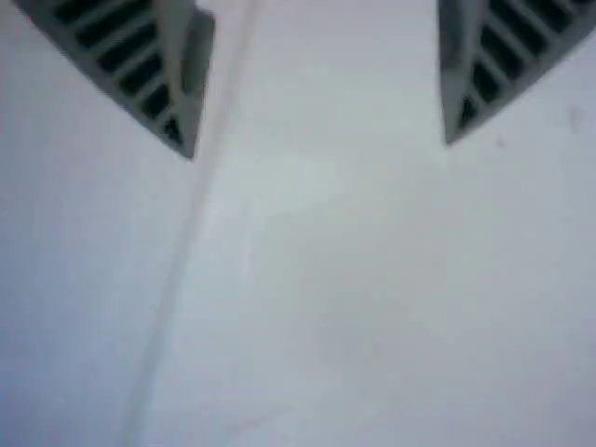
- depth to the surface at (569, 250): 16.0cm
- depth reading for the surface at (317, 378): 17.3cm
- depth reading for the surface at (314, 106): 15.0cm
- the surface at (14, 149) distance from viewpoint: 15.5cm
- depth of the surface at (530, 250): 16.0cm
- the surface at (402, 139) depth from viewpoint: 15.2cm
- the surface at (367, 298) distance from viewpoint: 16.5cm
- the surface at (317, 378) to the surface at (367, 298) straight line: 4.0cm
